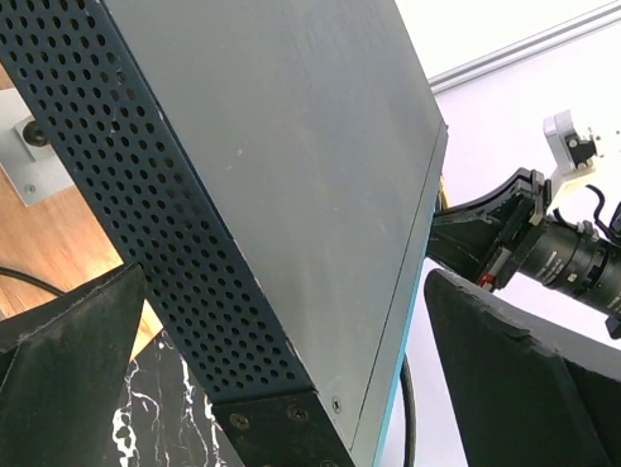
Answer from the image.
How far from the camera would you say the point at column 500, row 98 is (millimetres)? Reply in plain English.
The distance from the camera to the point at column 500, row 98 is 961 millimetres.
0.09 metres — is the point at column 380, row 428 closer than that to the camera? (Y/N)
N
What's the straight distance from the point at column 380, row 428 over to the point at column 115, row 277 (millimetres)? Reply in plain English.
The direct distance between the point at column 380, row 428 and the point at column 115, row 277 works out to 113 millimetres.
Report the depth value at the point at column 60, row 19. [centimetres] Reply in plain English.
The estimated depth of the point at column 60, row 19 from the camera is 12.4 centimetres.
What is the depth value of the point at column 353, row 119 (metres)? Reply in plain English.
The depth of the point at column 353, row 119 is 0.263 metres.
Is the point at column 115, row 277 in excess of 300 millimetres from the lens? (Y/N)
N
